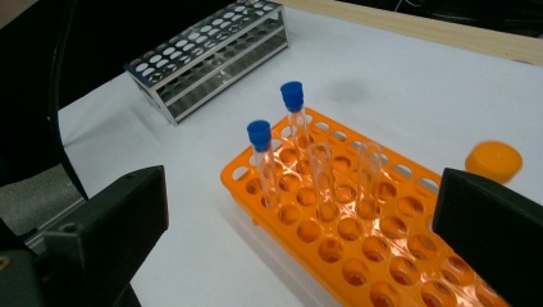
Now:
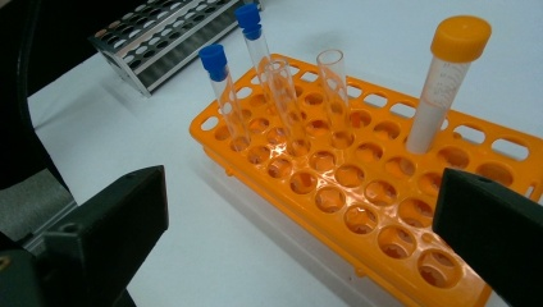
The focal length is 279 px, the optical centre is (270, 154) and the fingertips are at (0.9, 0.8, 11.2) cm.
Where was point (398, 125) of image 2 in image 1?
[422, 203]
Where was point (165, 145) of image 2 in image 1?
[191, 179]
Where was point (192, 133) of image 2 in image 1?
[223, 181]
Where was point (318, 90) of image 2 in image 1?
[347, 153]
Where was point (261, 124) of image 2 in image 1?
[291, 180]
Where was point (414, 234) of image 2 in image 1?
out of view
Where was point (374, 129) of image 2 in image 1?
[399, 204]
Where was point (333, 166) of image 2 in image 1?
[359, 235]
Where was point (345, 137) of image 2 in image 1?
[371, 207]
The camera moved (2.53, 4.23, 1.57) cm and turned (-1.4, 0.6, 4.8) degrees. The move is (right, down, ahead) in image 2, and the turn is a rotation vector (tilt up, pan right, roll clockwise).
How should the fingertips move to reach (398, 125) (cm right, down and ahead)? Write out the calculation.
Match in image 1: (422, 203)
Lens distortion: small
With the camera's turn undone = (422, 203) rotated by (1.4, -0.6, -4.8) degrees = (421, 183)
Parallax in y = 183 - 125 = 58 px
Pixels from centre = 183 - 154 = 29 px
Depth = (focal length * move down - pixels from centre * move ahead) / parallax = (279 * 4.23 - 29 * 1.57) / 58 = (1180.17 - 45.53) / 58 = 1134.64 / 58 = 19.6 cm
Right of the camera = (x - centre x) * depth / focal length = (398 - 270) * 19.6 / 279 = 9.0 cm
Down from the camera = (y - centre y) * depth / focal length = (125 - 154) * 19.6 / 279 = -2.0 cm
Offset = (right, down, depth) - fingertips = (9.0, -2.0, 19.6) - (0.9, 0.8, 11.2) = (8.1, -2.8, 8.4) cm
Is that point where the fingertips would close? no
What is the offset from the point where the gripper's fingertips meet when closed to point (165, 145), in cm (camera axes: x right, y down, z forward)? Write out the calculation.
Match in image 1: (191, 179)
Lens distortion: small
With the camera's turn undone = (191, 179) rotated by (1.4, -0.6, -4.8) degrees = (190, 179)
Parallax in y = 179 - 145 = 34 px
Pixels from centre = 179 - 154 = 25 px
Depth = (focal length * move down - pixels from centre * move ahead) / parallax = (279 * 4.23 - 25 * 1.57) / 34 = (1180.17 - 39.25) / 34 = 1140.92 / 34 = 33.6 cm
Right of the camera = (x - centre x) * depth / focal length = (165 - 270) * 33.6 / 279 = -12.6 cm
Down from the camera = (y - centre y) * depth / focal length = (145 - 154) * 33.6 / 279 = -1.1 cm
Offset = (right, down, depth) - fingertips = (-12.6, -1.1, 33.6) - (0.9, 0.8, 11.2) = (-13.5, -1.9, 22.4) cm
Is that point where the fingertips would close? no
